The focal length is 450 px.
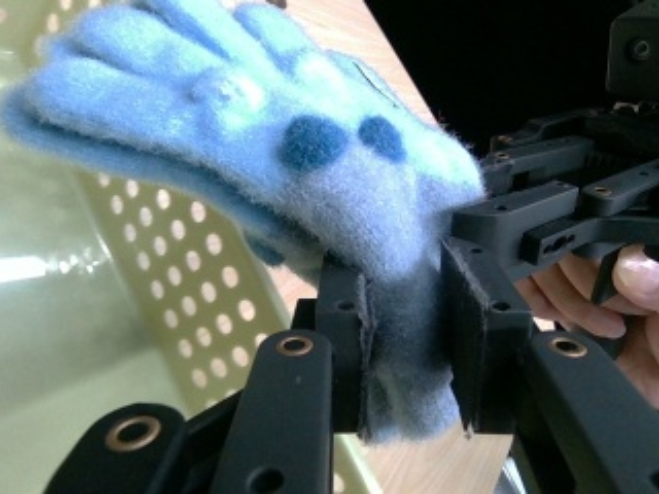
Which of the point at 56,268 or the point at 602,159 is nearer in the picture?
the point at 602,159

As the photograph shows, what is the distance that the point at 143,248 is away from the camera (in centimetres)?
21.4

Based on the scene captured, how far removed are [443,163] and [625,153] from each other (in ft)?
0.35

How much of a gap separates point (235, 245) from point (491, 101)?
0.63 meters

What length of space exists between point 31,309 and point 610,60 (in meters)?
0.26

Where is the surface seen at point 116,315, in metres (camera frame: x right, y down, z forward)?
(-0.099, 0.032, 0.217)

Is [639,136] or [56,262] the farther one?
[56,262]

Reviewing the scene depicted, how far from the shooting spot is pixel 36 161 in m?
0.23

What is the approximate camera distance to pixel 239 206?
8.6cm

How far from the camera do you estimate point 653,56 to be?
15.4cm

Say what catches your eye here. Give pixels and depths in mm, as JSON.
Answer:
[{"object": "basket", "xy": [29, 309], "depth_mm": 196}, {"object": "glove", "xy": [237, 132], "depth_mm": 81}]

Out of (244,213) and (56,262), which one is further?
(56,262)

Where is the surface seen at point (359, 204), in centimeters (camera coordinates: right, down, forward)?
(0.6, -0.8, 8.0)

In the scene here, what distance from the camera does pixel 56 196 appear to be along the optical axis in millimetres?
223

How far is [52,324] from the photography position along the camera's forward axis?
0.20 metres

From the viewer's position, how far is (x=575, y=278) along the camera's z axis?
17.7 cm

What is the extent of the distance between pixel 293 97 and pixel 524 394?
68 mm

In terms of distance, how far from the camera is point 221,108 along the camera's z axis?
0.271 feet
